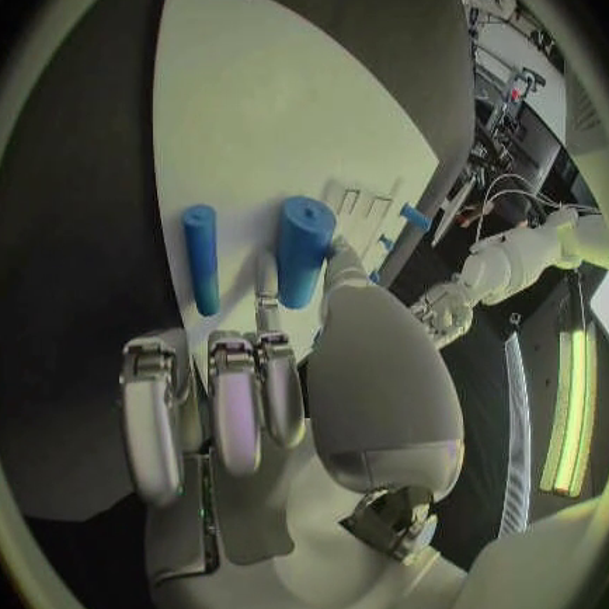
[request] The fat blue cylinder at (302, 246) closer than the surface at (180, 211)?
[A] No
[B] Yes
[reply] [A] No
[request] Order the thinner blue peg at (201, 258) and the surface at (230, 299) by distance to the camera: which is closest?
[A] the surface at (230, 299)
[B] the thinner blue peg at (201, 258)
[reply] [B] the thinner blue peg at (201, 258)
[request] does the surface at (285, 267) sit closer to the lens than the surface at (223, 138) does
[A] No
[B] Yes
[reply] [A] No
